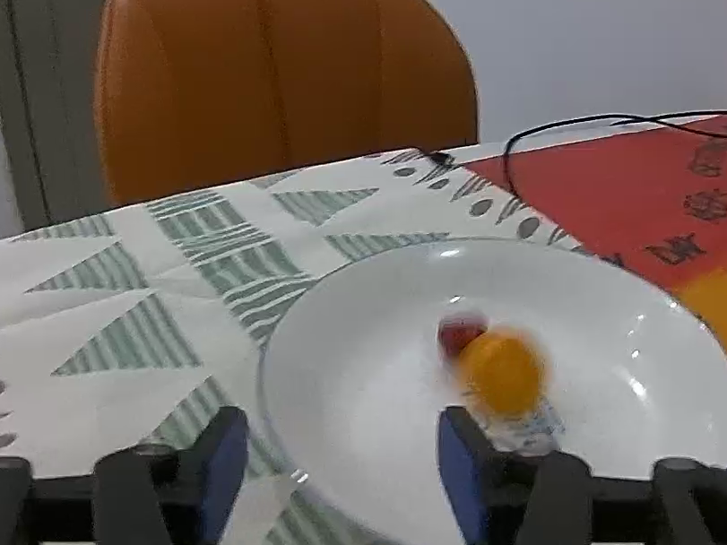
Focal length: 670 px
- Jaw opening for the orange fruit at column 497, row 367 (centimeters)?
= 4
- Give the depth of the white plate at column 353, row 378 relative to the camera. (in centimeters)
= 30
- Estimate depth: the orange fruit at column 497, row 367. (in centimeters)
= 27
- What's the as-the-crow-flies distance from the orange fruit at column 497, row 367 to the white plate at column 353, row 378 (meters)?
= 0.07
